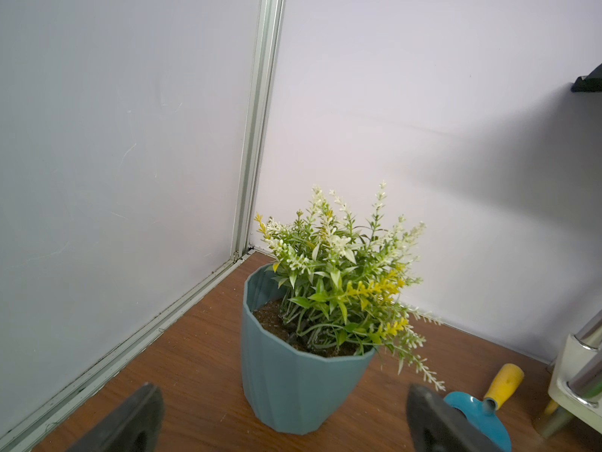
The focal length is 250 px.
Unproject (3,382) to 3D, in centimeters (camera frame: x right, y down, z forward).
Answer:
(-26.5, 12.9, 19.4)

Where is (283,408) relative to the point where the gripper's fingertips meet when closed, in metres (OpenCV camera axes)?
(-0.007, 0.092, 0.119)

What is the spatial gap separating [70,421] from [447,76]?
23.34 inches

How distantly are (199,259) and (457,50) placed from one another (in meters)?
0.503

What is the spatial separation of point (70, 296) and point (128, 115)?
0.608ft

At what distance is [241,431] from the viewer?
0.757 feet

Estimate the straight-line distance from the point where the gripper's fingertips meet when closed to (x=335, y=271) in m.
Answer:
0.099

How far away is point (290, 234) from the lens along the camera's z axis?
0.223m

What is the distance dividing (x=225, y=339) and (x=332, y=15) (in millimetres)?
485

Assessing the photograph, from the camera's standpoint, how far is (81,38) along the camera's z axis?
20.0 centimetres

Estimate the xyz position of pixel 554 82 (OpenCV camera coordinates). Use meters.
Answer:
(0.327, -0.174, 0.371)

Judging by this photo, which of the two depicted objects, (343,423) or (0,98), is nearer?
(0,98)

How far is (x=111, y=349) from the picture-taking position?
0.297 meters

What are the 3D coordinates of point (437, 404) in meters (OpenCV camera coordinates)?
(0.041, 0.051, 0.079)

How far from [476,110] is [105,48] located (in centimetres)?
46.6

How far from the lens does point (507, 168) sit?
40.9cm

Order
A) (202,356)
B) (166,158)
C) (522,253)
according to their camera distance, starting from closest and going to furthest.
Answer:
(202,356) < (166,158) < (522,253)

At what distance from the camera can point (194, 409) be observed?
0.774ft

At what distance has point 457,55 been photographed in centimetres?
39.2

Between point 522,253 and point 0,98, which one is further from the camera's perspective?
point 522,253

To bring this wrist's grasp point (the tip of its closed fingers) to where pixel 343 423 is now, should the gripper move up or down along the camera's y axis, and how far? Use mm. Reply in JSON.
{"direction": "down", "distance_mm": 143}

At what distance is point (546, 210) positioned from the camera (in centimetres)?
40.9

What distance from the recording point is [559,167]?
0.392 m

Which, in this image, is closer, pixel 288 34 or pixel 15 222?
pixel 15 222

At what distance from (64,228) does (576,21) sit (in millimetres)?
614

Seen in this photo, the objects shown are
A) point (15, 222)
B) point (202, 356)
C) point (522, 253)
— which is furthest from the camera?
point (522, 253)

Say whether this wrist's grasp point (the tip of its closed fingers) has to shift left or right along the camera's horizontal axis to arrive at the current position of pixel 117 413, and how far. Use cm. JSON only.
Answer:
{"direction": "left", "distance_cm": 4.4}
